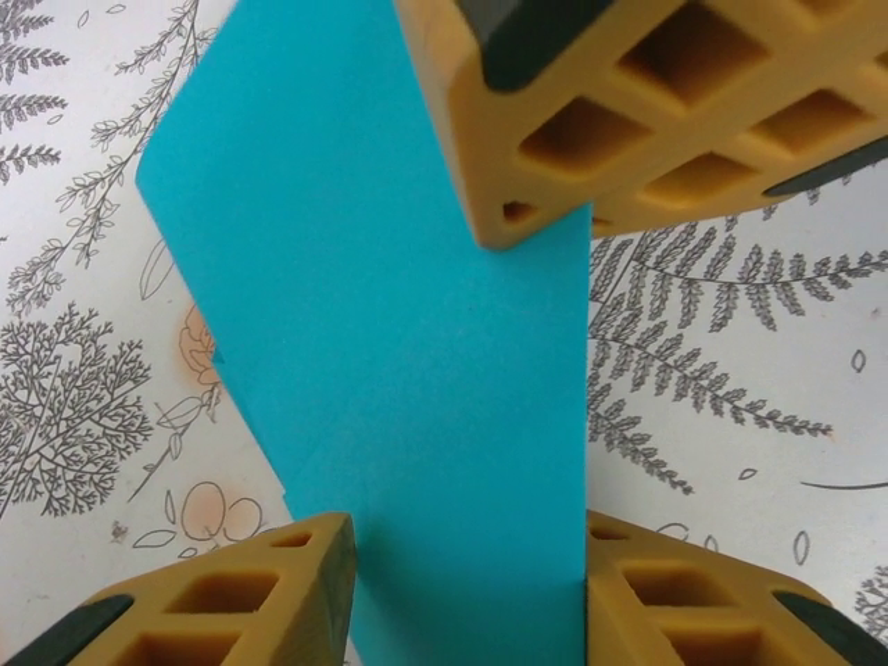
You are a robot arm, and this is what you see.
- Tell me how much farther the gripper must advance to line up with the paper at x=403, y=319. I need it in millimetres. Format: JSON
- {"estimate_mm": 16}
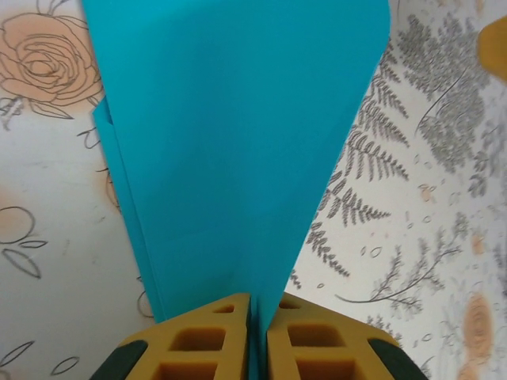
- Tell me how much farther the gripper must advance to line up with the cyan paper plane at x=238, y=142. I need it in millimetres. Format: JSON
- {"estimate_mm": 33}
